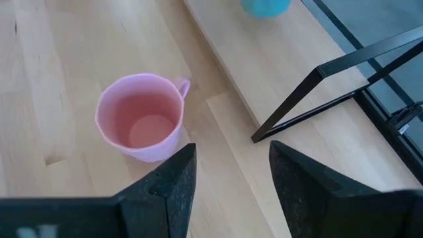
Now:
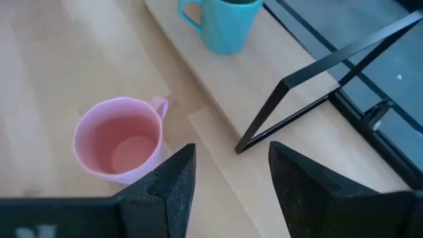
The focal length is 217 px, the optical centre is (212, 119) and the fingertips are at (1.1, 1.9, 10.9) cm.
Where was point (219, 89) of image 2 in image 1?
[242, 75]
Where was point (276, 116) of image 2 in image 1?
[299, 107]
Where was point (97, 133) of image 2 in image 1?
[119, 107]
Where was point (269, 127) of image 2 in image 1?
[290, 119]
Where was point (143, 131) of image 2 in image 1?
[162, 109]
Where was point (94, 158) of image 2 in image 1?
[114, 131]
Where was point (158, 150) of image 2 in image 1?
[178, 130]
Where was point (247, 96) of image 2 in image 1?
[271, 86]
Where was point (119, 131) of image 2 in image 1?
[140, 106]
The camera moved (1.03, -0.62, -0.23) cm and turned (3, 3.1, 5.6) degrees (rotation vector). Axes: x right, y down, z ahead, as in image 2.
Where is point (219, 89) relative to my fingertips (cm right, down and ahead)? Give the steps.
Same point in image 1: (242, 75)
Lens distortion: small
With the camera's turn undone = (242, 75) rotated by (-3, -3.1, -5.6) degrees = (226, 85)
Parallax in x = 226 - 219 = 7 px, too small to triangulate
Depth: about 32.2 cm
Right of the camera = (x - centre x) * depth / focal length = (219 - 212) * 32.2 / 217 = 1.0 cm
Down from the camera = (y - centre y) * depth / focal length = (89 - 119) * 32.2 / 217 = -4.5 cm
Offset = (right, down, depth) - fingertips = (1.0, -4.5, 32.2) - (1.1, 1.9, 10.9) = (-0.1, -6.4, 21.3) cm
Between the fingers? no
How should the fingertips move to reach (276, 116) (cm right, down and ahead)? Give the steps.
Same point in image 1: (299, 107)
Lens distortion: small
With the camera's turn undone = (299, 107) rotated by (-3, -3.1, -5.6) degrees = (284, 111)
Parallax in x = 284 - 276 = 8 px, too small to triangulate
Depth: about 31.1 cm
Right of the camera: about 9.2 cm
Down from the camera: about -0.6 cm
Offset = (right, down, depth) - fingertips = (9.2, -0.6, 31.1) - (1.1, 1.9, 10.9) = (8.1, -2.5, 20.2) cm
Between the fingers? no
